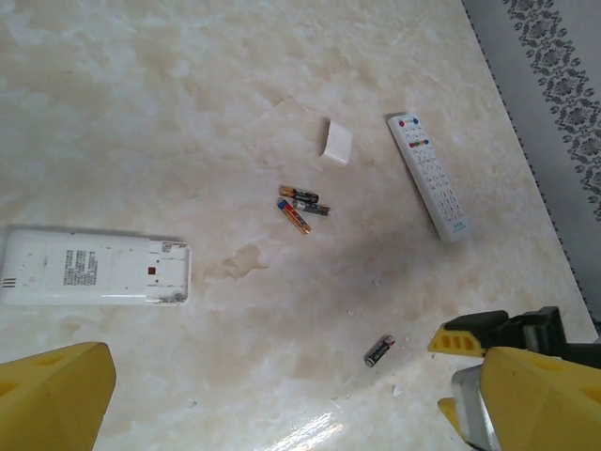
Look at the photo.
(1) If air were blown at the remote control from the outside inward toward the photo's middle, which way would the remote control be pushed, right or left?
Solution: left
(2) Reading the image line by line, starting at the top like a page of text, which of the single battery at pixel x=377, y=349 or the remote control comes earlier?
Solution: the remote control
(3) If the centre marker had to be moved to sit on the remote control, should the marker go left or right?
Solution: right
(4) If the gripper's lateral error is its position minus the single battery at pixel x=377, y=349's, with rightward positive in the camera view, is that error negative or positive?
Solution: negative
